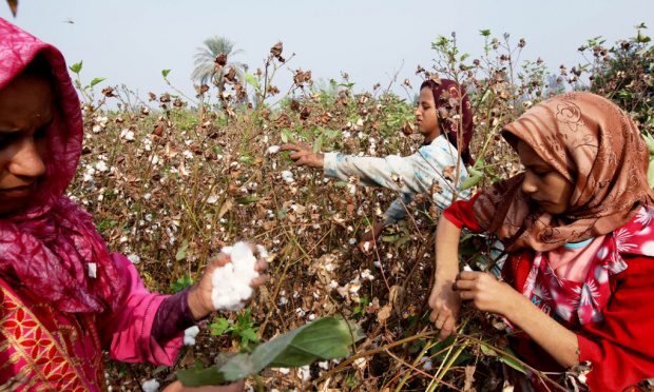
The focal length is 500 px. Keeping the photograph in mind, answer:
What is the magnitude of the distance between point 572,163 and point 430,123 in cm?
136

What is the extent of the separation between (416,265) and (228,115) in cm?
94

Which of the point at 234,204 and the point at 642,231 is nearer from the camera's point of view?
the point at 642,231

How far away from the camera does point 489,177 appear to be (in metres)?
1.94

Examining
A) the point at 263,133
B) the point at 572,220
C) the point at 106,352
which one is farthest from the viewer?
the point at 263,133

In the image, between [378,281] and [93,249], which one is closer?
[93,249]

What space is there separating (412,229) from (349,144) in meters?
0.85

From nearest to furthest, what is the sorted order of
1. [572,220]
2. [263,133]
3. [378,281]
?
[572,220] → [378,281] → [263,133]

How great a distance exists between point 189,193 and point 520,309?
57.5 inches

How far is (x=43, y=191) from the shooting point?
0.94m

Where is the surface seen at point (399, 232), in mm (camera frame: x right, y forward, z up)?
(302, 2082, -152)

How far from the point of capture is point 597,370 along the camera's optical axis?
3.57ft

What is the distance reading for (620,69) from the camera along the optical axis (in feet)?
14.0

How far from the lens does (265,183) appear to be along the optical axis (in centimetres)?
242

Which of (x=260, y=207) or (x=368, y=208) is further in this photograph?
(x=368, y=208)

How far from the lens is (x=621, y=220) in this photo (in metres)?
1.15

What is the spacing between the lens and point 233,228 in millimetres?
2100

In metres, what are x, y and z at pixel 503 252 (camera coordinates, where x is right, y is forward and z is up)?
(0.49, 1.39, -0.16)

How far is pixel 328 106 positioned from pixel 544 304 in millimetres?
3035

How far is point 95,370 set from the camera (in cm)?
100

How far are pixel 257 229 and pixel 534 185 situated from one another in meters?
1.17

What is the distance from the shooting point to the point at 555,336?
1.11 metres

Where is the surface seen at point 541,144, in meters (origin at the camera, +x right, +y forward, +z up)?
(0.50, 1.16, 0.12)
